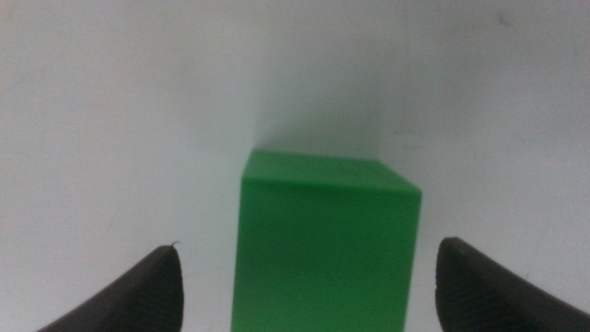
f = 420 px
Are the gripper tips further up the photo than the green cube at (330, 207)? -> No.
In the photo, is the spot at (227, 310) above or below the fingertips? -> In the photo, the spot at (227, 310) is below the fingertips.
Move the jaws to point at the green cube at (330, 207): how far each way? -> That's 6 millimetres to the right and 20 millimetres up.
